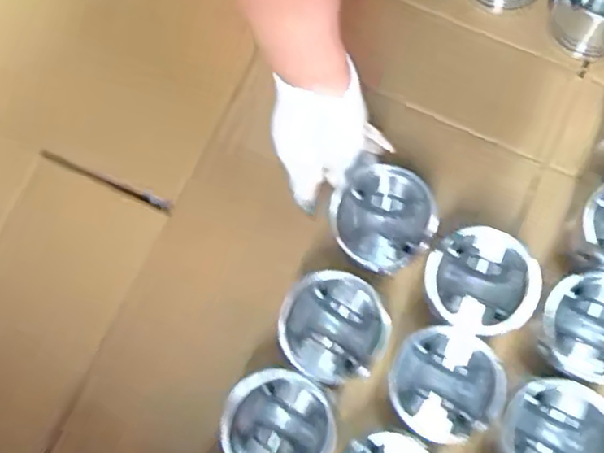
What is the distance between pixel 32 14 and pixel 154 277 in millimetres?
354

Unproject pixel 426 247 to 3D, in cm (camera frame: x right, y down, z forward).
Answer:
(10.9, 1.8, 55.5)

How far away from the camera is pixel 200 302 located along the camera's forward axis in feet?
2.264

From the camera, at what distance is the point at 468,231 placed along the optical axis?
0.546 m

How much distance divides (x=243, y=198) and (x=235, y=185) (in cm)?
1.7

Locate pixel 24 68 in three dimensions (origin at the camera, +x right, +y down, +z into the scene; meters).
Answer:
(-0.305, -0.176, 0.757)

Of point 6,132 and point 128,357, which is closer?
point 128,357

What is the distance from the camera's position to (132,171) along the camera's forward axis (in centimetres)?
74.8

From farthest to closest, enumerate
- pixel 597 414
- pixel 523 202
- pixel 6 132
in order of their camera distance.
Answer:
pixel 6 132 > pixel 523 202 > pixel 597 414

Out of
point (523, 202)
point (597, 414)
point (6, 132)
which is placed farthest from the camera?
point (6, 132)

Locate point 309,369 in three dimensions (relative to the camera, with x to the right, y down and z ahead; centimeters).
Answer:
(0.7, 11.8, 54.1)

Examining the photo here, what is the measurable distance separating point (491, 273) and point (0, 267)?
0.499 m

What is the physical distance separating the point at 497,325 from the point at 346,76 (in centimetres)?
24.3

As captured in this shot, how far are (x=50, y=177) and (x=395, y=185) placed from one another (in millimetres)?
375

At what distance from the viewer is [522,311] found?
0.517 m

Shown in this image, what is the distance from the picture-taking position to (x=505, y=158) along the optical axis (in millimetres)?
628

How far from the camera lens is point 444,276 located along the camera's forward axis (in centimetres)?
55.4

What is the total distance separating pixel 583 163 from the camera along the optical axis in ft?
1.971

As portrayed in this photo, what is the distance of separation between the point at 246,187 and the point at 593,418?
1.335 ft

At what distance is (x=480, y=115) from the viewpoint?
65.9cm

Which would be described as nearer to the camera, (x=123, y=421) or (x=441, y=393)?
(x=441, y=393)

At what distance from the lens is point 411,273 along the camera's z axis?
60.8 cm

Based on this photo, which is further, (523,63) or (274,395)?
(523,63)
